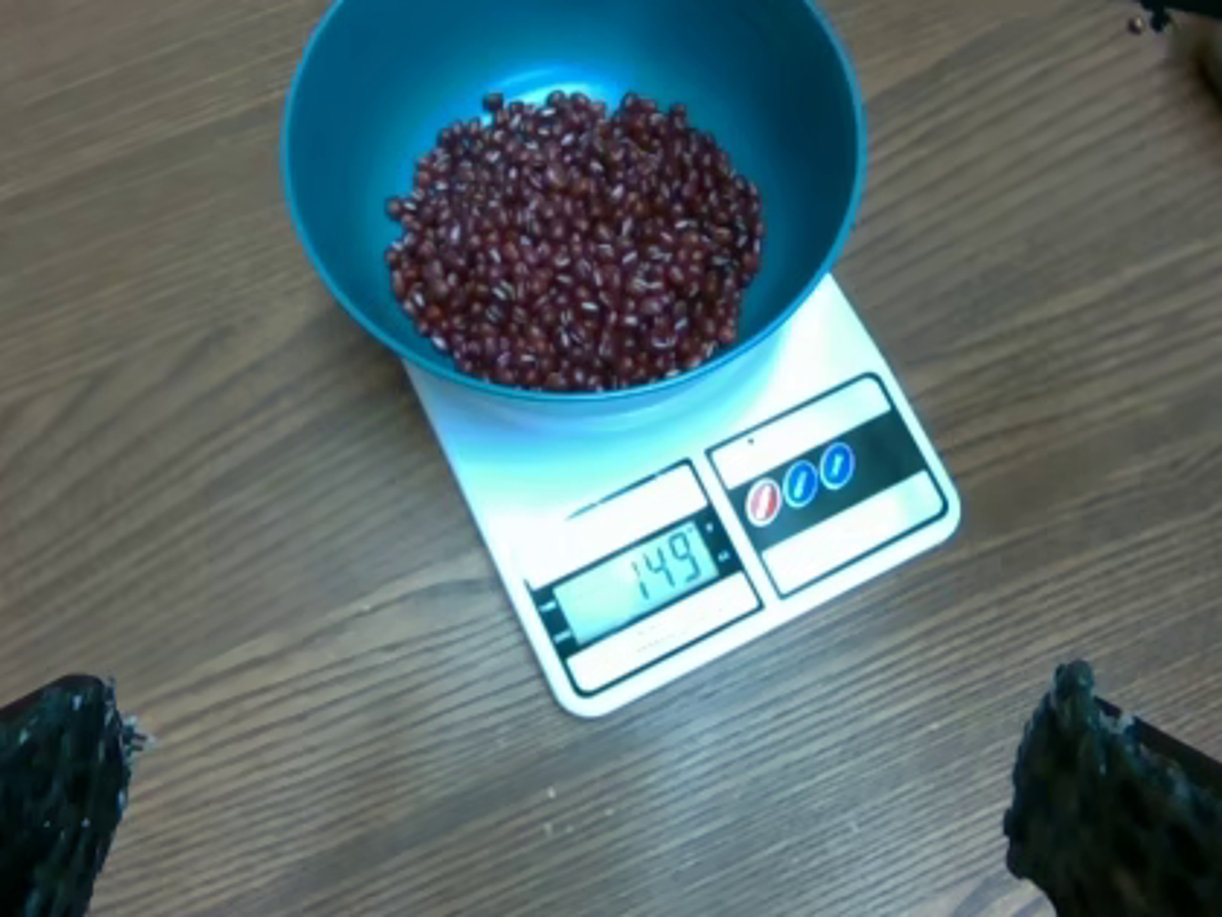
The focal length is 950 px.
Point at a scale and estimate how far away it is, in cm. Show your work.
Location: (688, 510)
Edges: (489, 550), (886, 362)
Size in pixels = sqrt((886 - 489)**2 + (550 - 362)**2) = 439 px
Physical size ~ 15.3 cm
Distance = focal length * physical size / size in pixels = 950 * 15.3 / 439 = 33.1 cm
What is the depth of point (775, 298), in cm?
30.0
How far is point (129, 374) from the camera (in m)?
0.36
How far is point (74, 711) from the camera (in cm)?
8.8
